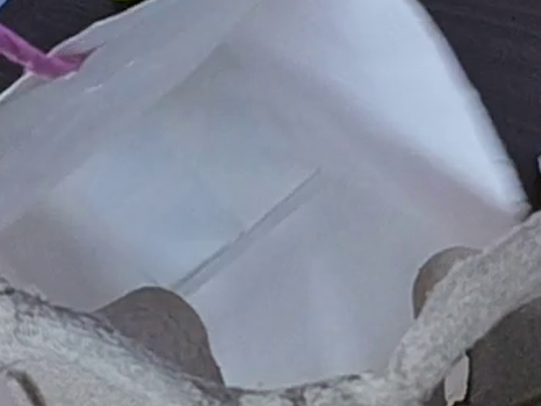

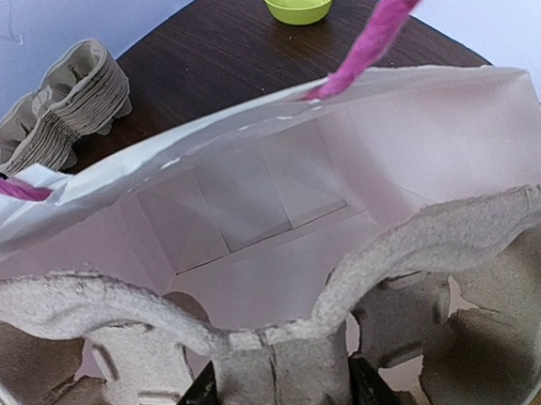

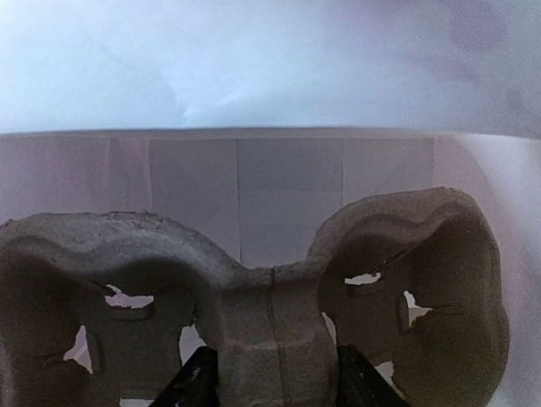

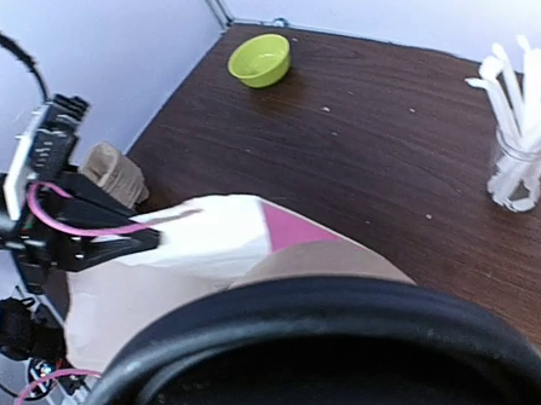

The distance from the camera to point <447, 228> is 474 mm.
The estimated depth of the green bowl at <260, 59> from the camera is 745 mm.
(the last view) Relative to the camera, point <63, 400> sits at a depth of 576 mm.
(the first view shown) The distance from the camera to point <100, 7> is 566 mm.
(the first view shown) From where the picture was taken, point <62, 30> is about 566 mm away.
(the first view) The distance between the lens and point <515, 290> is 59 mm.
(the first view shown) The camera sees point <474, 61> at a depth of 417 mm.
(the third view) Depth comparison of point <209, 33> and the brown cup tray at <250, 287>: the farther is point <209, 33>.
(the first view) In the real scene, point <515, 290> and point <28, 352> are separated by 62 mm, point to point.
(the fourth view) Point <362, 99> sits 626 mm from the camera.
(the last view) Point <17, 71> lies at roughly 619 mm from the camera.
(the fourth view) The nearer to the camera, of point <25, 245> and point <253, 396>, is point <253, 396>.
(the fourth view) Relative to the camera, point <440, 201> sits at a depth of 494 mm.
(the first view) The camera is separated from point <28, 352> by 68 mm.
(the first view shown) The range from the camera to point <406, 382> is 61 mm.
